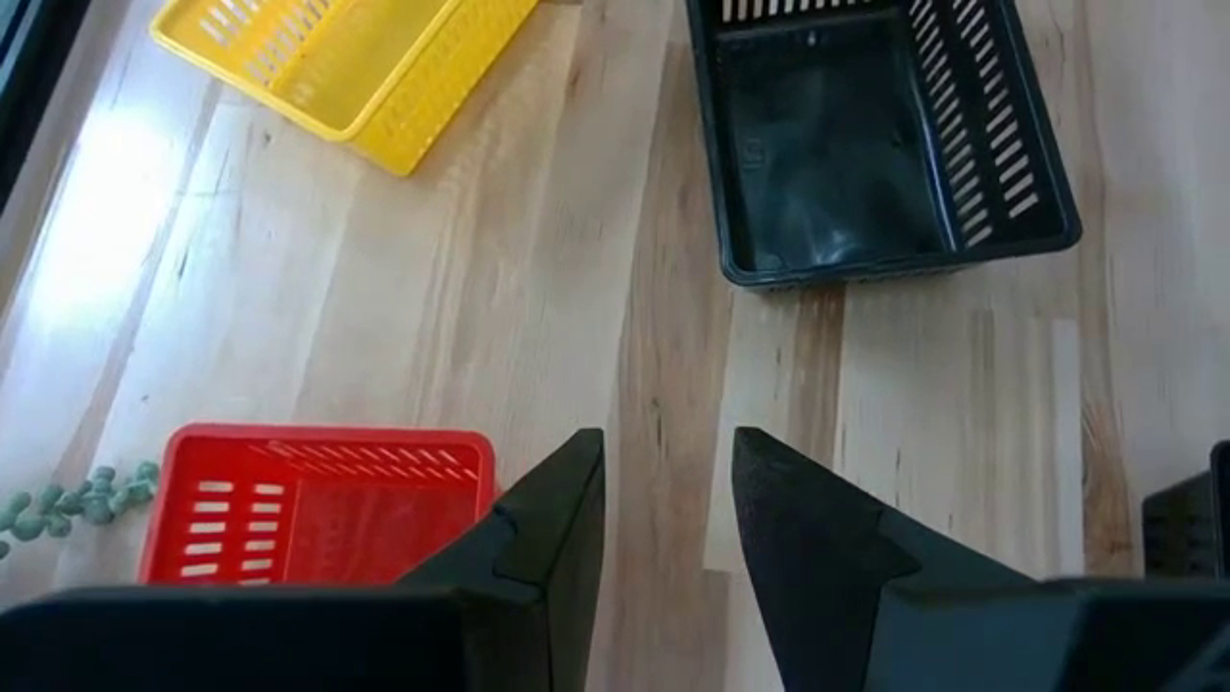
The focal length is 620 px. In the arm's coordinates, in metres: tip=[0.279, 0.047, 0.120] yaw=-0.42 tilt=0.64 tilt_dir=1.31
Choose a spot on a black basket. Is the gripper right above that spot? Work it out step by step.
Black basket: pixel (886, 166)
Going straight down, the gripper lands at: (690, 501)
Error right in the picture ~ 0.088 m
Error up in the picture ~ 0.138 m
Picture right, in the arm's axes = (cos(yaw), sin(yaw)) = (cos(-0.42), sin(-0.42)) = (0.913, -0.408)
Picture up, in the arm's axes = (-sin(yaw), cos(yaw)) = (0.408, 0.913)
Move = error right * picture right + error up * picture up = 0.088 * (0.913, -0.408) + 0.138 * (0.408, 0.913) = (0.137, 0.090) m
New position = tip + move = (0.279, 0.047) + (0.137, 0.090) = (0.416, 0.137) m
Distance to move = sqrt(0.137**2 + 0.090**2) = 0.164 m
Lined up (within 0.02 m)? 0.164 >= 0.02, so no
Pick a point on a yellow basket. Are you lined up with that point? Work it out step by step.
Yellow basket: pixel (366, 68)
Going straight down, the gripper lands at: (690, 501)
Error right in the picture ~ -0.153 m
Error up in the picture ~ 0.210 m
Picture right, in the arm's axes = (cos(yaw), sin(yaw)) = (cos(-0.42), sin(-0.42)) = (0.913, -0.408)
Picture up, in the arm's axes = (-sin(yaw), cos(yaw)) = (0.408, 0.913)
Move = error right * picture right + error up * picture up = -0.153 * (0.913, -0.408) + 0.210 * (0.408, 0.913) = (-0.054, 0.254) m
New position = tip + move = (0.279, 0.047) + (-0.054, 0.254) = (0.225, 0.301) m
Distance to move = sqrt((-0.054)**2 + 0.254**2) = 0.260 m
Lined up (within 0.02 m)? 0.260 >= 0.02, so no
